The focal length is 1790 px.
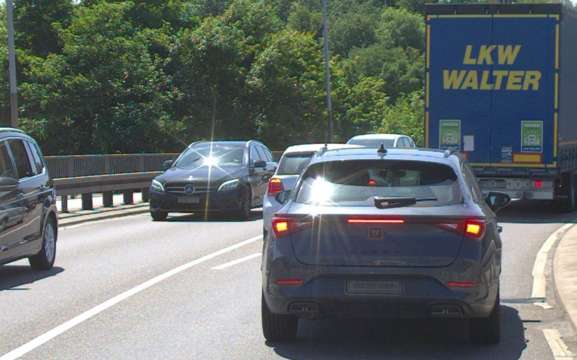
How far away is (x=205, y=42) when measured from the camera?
61.9 meters

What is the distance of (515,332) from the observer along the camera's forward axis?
1411 centimetres

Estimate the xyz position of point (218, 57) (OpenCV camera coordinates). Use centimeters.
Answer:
(-243, -422, 6181)

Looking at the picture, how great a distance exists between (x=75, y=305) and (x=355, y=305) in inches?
204

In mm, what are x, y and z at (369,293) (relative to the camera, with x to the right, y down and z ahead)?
(541, 759, 12000)

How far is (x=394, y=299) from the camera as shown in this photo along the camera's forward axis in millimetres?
11968

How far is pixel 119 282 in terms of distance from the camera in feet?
62.1

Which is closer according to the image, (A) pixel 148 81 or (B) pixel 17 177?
(B) pixel 17 177

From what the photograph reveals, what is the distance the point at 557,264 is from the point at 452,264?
392 inches

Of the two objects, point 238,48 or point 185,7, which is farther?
point 185,7

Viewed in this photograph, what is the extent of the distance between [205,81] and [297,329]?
1948 inches

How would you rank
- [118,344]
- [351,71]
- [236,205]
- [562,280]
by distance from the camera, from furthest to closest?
[351,71]
[236,205]
[562,280]
[118,344]

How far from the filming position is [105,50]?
6063 cm

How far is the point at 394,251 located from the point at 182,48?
5256 cm

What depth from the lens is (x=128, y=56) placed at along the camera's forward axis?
6064cm

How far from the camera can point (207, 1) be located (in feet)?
225

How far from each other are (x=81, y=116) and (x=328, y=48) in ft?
36.8

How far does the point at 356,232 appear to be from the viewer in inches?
474

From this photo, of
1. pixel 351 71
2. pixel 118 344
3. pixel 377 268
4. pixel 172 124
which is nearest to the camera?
pixel 377 268

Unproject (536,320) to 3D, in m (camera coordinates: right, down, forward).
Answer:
(2.07, 1.17, 14.99)

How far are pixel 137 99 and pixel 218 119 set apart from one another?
2.94 meters

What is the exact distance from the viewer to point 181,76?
204ft

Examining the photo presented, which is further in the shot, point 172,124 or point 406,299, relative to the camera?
point 172,124
